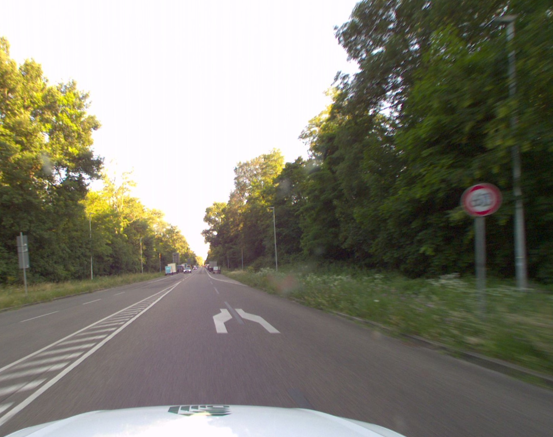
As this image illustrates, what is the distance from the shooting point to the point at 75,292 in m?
24.4

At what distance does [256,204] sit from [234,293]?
49.4 metres

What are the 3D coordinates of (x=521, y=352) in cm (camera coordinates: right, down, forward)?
(356, 202, 638)

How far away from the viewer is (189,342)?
736cm

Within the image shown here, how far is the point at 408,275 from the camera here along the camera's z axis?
21.3m

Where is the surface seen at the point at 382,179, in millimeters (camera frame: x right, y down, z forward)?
(4937, -1806, 20457)

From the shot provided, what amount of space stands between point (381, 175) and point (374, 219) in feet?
7.74

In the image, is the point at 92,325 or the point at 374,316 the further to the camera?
the point at 374,316

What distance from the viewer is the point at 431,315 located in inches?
352

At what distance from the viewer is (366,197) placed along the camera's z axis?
85.4 ft

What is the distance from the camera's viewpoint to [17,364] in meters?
5.31

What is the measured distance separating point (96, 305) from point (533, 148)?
1694 cm

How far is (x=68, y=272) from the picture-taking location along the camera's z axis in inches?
1405

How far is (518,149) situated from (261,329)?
27.6ft

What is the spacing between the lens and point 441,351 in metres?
7.19

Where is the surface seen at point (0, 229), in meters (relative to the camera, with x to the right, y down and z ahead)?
(-21.81, 0.63, 25.94)

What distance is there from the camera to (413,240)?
738 inches

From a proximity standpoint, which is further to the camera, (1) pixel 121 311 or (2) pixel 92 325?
(1) pixel 121 311

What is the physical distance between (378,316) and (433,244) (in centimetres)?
776

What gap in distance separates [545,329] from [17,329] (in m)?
11.8

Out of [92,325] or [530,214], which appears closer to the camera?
[92,325]

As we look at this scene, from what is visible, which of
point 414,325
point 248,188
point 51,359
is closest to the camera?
point 51,359

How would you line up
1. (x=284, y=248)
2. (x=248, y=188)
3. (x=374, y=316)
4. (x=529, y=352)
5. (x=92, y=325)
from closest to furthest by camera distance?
(x=529, y=352), (x=92, y=325), (x=374, y=316), (x=284, y=248), (x=248, y=188)
